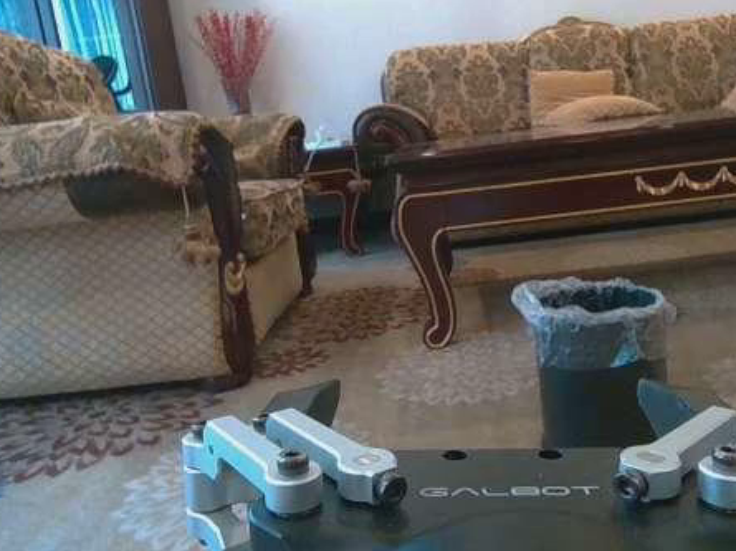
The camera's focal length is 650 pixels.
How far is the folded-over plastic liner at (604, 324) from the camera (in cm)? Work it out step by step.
Real size: about 21.3 cm
Opposite edges: (531, 324), (667, 324)
Apparent size = 667 - 531 = 136 px
Distance from the camera = focal length * real size / apparent size = 650 * 21.3 / 136 = 101.8 cm
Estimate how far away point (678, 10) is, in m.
3.64
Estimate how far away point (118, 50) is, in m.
3.28
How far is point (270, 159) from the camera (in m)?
2.19
